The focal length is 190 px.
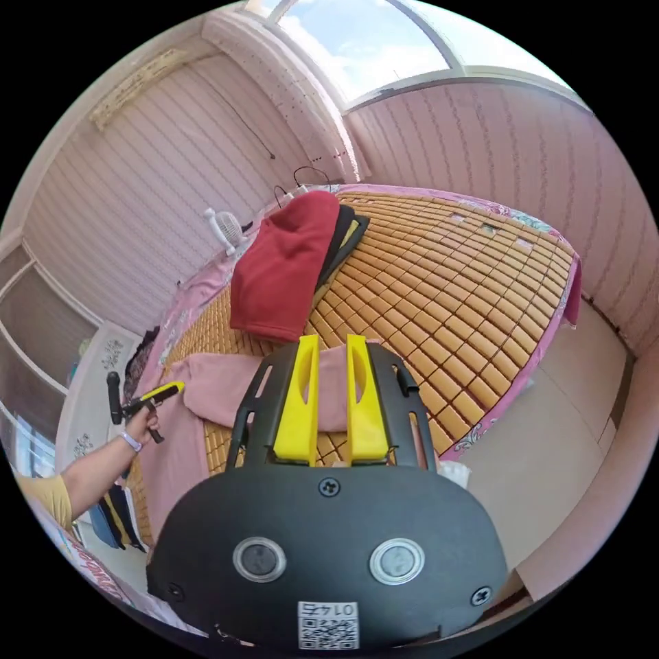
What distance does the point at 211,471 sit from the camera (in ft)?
0.904

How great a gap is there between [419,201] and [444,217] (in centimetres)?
12.2

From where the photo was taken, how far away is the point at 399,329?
0.847ft

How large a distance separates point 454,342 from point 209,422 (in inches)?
18.78

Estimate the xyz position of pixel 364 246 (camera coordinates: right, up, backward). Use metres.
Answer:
(0.073, 0.203, -0.401)

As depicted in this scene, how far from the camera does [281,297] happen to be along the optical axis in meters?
0.309

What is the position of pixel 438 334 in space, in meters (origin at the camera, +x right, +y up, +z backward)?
(0.137, 0.003, -0.225)

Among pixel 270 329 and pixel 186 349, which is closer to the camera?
pixel 270 329

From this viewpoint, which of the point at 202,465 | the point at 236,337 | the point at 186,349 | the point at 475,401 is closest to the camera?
the point at 475,401

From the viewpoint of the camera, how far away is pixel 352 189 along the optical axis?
0.633 meters

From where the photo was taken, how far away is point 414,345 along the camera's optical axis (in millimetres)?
234

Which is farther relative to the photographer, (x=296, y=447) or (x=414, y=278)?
(x=414, y=278)

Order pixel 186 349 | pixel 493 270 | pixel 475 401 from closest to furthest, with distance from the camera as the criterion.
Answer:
pixel 475 401, pixel 493 270, pixel 186 349

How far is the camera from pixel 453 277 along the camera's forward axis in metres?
0.253

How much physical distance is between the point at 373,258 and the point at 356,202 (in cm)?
34.0

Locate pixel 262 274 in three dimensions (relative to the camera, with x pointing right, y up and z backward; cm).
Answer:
(-12.9, 11.6, -33.9)

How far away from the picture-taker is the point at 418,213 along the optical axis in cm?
37.6

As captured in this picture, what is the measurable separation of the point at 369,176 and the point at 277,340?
4.707 ft

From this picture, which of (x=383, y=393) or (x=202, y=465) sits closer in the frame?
(x=383, y=393)

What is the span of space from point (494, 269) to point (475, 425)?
0.230 metres

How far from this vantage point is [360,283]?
1.126 feet

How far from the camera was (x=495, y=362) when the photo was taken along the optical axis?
0.566 feet

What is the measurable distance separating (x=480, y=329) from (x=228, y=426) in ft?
1.427
